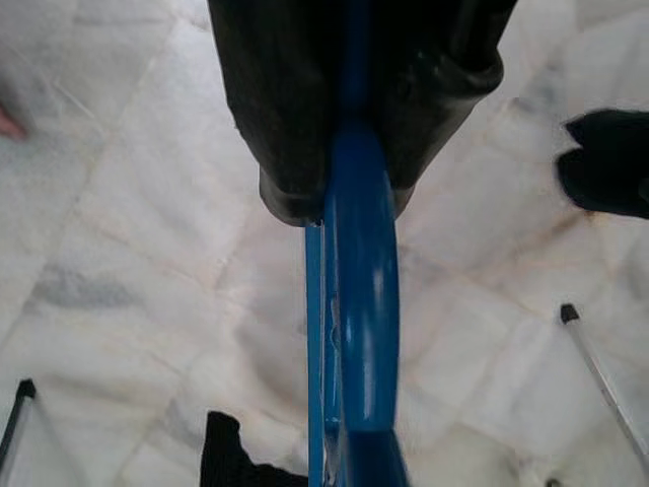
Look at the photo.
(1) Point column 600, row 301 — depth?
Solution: 784 mm or so.
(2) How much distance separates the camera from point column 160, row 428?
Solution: Point column 160, row 428 sits about 796 mm away.
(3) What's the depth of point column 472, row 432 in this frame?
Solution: I'd say 849 mm.
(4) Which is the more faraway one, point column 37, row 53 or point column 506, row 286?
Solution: I think point column 506, row 286.
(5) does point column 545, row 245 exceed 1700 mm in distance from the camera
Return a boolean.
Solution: False
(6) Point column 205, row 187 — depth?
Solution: About 668 mm.
